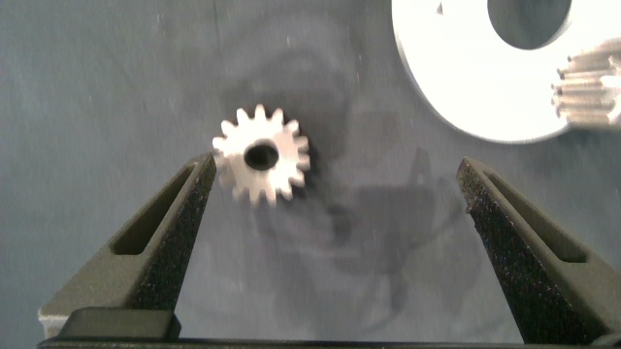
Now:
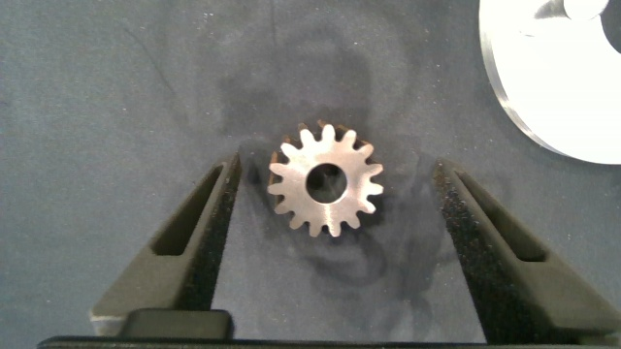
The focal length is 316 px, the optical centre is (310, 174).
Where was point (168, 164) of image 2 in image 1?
[130, 145]
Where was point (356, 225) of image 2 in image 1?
[288, 189]
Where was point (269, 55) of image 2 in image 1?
[214, 50]
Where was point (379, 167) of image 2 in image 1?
[305, 139]
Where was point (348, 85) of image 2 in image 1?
[284, 75]
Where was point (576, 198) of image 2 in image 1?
hidden
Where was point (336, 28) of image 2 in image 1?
[270, 26]
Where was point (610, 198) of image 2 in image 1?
[517, 168]
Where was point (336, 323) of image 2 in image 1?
[285, 284]
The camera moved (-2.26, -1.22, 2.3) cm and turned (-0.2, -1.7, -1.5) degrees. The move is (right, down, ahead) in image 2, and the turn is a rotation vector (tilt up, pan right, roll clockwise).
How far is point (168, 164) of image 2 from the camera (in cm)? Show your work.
Same point in image 1: (130, 145)
Lens distortion: small
Corrected for the turn = (130, 145) rotated by (0.2, 1.7, 1.5) degrees = (143, 140)
Parallax in x = 143 - 168 = -25 px
Pixels from centre = 143 - 310 = -167 px
Depth = (focal length * move right - pixels from centre * move ahead) / parallax = (316 * (-2.26) - (-167) * 2.3) / (-25) = (-714.16 - (-384.1)) / (-25) = -330.06 / (-25) = 13.2 cm
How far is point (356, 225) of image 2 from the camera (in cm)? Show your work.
Same point in image 1: (288, 189)
Lens distortion: small
Corrected for the turn = (288, 189) rotated by (0.2, 1.7, 1.5) degrees = (297, 187)
Parallax in x = 297 - 356 = -59 px
Pixels from centre = 297 - 310 = -13 px
Depth = (focal length * move right - pixels from centre * move ahead) / parallax = (316 * (-2.26) - (-13) * 2.3) / (-59) = (-714.16 - (-29.9)) / (-59) = -684.26 / (-59) = 11.6 cm
